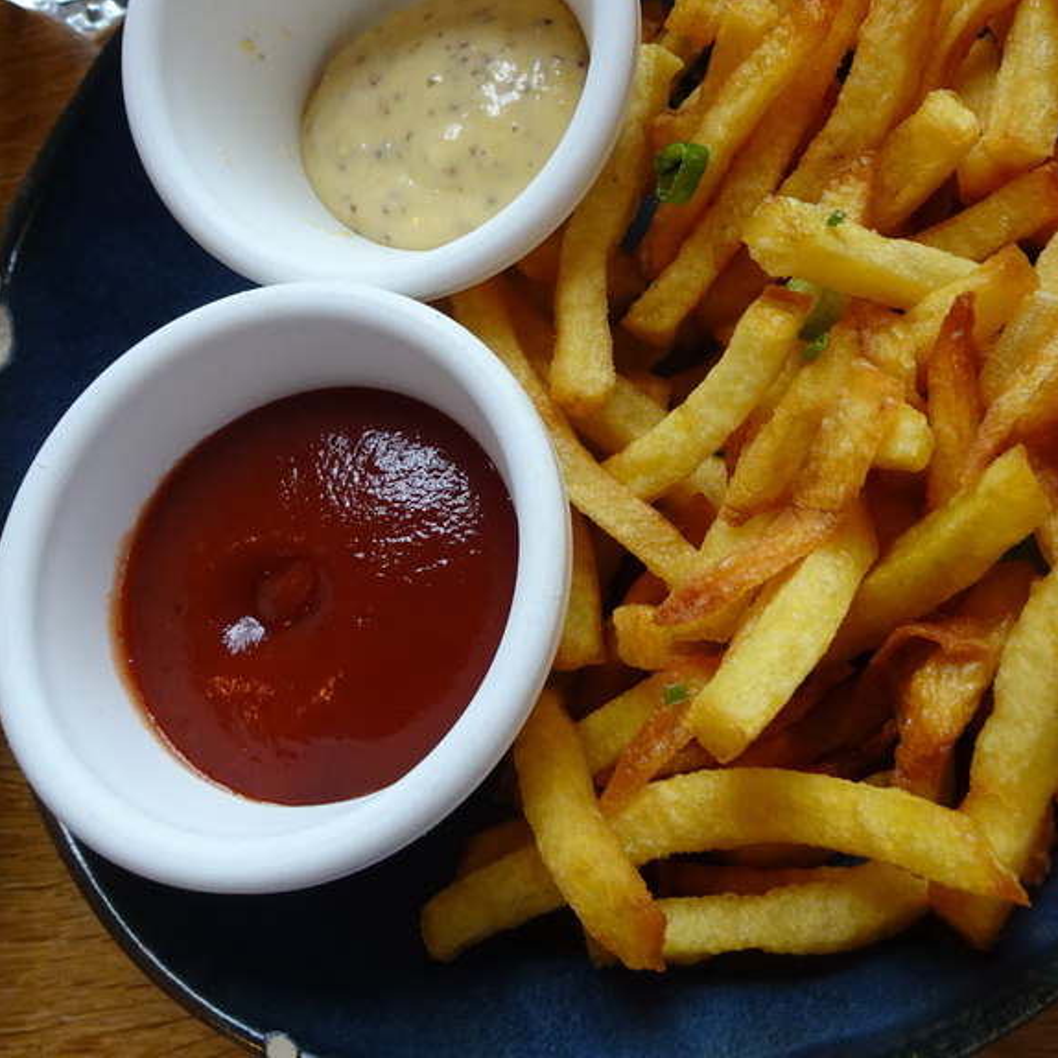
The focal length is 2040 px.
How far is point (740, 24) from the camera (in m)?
0.255
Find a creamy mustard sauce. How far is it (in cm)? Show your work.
Pixel: (445, 109)
Edges: (332, 211), (563, 4)
Apparent span = √((563 − 332)² + (211 − 4)²) = 310 px
Real span ≈ 4.2 cm
Depth = focal length × real span / apparent span = 2040 × 4.2 / 310 = 27.6 cm
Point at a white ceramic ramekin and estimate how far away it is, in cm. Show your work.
Pixel: (96, 526)
Edges: (96, 848), (402, 299)
Apparent span = √((402 − 96)² + (848 − 299)²) = 629 px
Real span ≈ 7.7 cm
Depth = focal length × real span / apparent span = 2040 × 7.7 / 629 = 25.0 cm
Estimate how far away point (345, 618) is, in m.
0.249
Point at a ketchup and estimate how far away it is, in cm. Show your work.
Pixel: (317, 592)
Edges: (196, 765), (441, 415)
Apparent span = √((441 − 196)² + (765 − 415)²) = 427 px
Real span ≈ 5.3 cm
Depth = focal length × real span / apparent span = 2040 × 5.3 / 427 = 25.3 cm
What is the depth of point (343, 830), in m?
0.233
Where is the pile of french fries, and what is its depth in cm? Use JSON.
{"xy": [913, 399], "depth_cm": 24.1}
